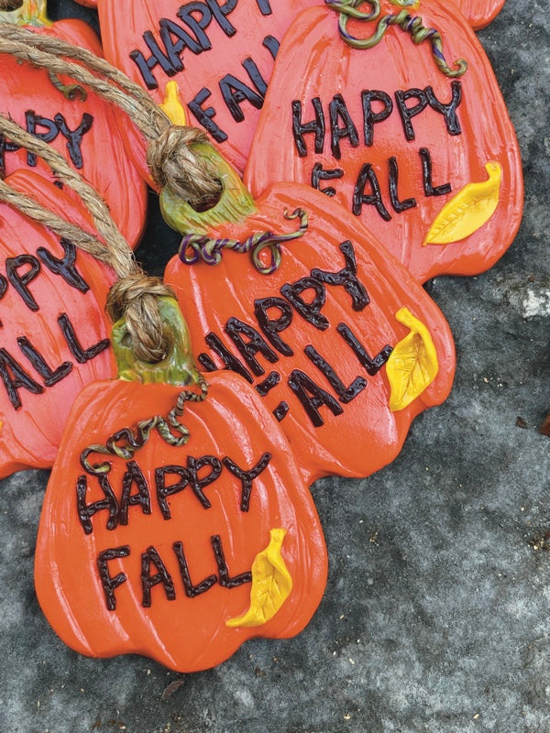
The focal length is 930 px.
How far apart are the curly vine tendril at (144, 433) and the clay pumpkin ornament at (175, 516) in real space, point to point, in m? 0.024 metres
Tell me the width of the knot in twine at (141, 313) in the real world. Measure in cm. 1.8 centimetres
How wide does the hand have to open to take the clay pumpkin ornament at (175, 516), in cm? 7.4 centimetres
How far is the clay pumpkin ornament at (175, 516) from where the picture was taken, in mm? 252 millimetres
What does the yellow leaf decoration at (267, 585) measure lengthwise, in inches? 1.1 inches
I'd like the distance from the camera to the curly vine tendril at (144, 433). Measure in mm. 250 millimetres
